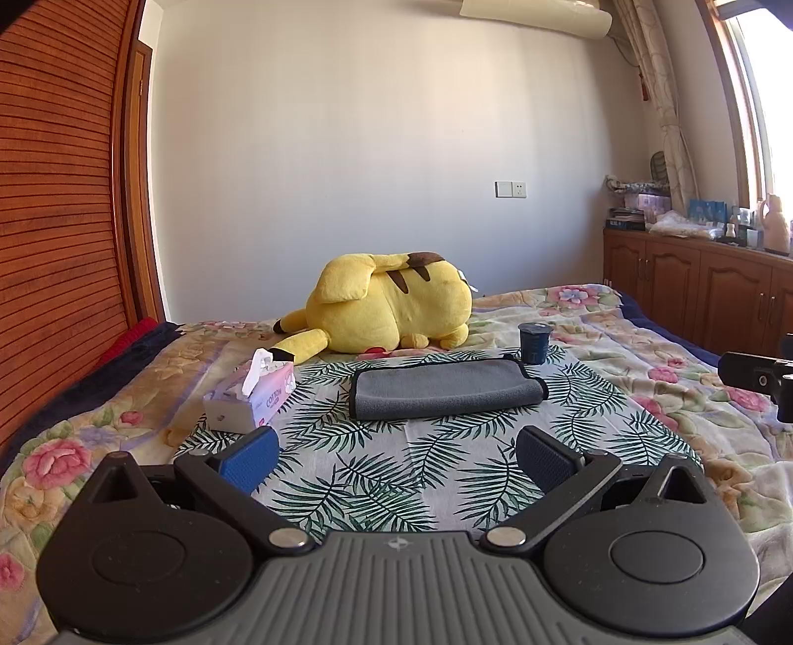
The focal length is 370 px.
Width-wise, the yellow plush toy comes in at 8.4 inches.
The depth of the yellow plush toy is 32.5 inches.
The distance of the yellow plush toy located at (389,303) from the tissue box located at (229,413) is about 17.8 inches.
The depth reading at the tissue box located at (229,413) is 18.7 inches.
